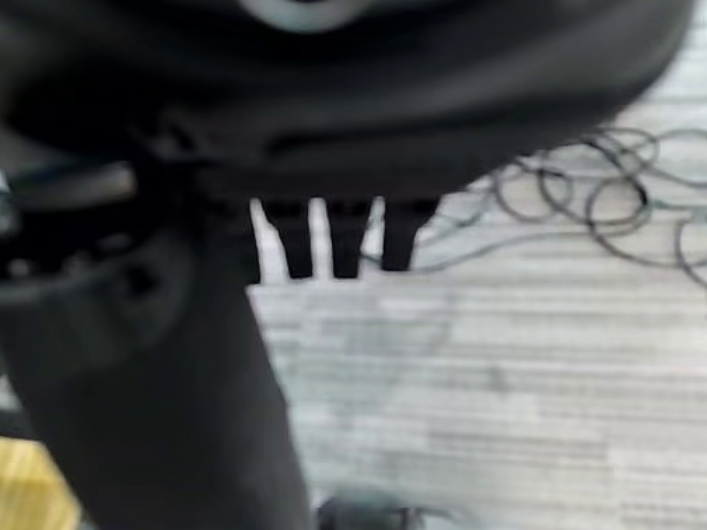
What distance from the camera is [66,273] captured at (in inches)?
1.69

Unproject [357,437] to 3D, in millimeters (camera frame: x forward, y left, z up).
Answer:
(583, -5, -239)

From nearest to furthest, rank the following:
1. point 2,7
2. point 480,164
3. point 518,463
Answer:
point 2,7
point 480,164
point 518,463

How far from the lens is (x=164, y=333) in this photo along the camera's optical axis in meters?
0.047

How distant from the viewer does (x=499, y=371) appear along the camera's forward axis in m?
0.594

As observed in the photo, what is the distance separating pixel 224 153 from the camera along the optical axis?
0.048 m

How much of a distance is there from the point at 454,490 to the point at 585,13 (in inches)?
23.26

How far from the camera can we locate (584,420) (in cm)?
55.5

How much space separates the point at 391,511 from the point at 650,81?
58.8 cm

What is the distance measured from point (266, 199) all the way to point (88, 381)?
3.3 cm

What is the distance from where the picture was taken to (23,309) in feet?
0.139

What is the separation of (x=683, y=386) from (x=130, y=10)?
71.0 centimetres

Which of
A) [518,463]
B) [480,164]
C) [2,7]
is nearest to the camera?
[2,7]

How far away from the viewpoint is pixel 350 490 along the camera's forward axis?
1.825 ft

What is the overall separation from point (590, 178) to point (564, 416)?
0.392 meters

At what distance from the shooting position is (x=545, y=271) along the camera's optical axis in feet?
2.145

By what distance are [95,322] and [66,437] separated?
0.063ft

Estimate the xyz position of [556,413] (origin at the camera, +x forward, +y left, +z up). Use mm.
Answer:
(562, -268, -196)

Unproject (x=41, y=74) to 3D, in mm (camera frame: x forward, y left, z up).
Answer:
(41, 30, 19)

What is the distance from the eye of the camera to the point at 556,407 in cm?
56.5

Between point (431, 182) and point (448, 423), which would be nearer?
point (431, 182)

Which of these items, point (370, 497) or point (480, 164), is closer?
point (480, 164)

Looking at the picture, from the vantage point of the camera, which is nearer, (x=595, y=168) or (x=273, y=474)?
(x=273, y=474)
